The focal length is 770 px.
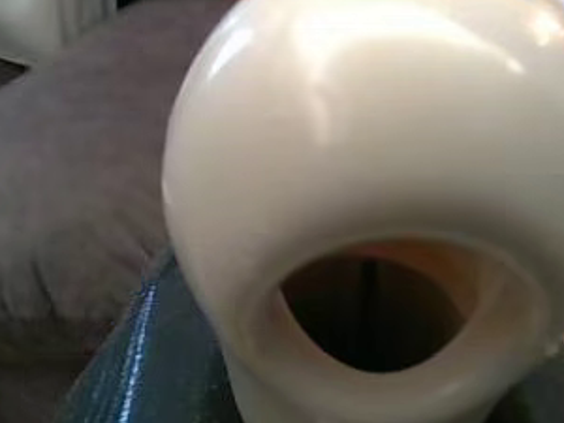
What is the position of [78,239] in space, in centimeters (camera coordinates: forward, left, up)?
(44.3, 11.9, -1.6)

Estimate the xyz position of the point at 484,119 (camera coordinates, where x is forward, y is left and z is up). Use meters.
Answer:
(0.057, -0.015, 0.007)

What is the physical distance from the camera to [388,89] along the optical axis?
0.183 feet

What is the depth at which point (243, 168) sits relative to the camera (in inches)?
2.31

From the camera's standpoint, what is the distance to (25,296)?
0.437m

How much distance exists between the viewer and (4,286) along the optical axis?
43.7 centimetres

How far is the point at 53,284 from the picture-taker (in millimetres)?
436

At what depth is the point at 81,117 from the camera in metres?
0.538

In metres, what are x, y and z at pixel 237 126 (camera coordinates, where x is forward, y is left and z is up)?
(0.059, 0.003, 0.007)

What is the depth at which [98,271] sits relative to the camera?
441mm

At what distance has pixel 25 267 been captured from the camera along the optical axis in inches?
17.17

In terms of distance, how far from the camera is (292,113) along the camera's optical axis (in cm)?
5.7
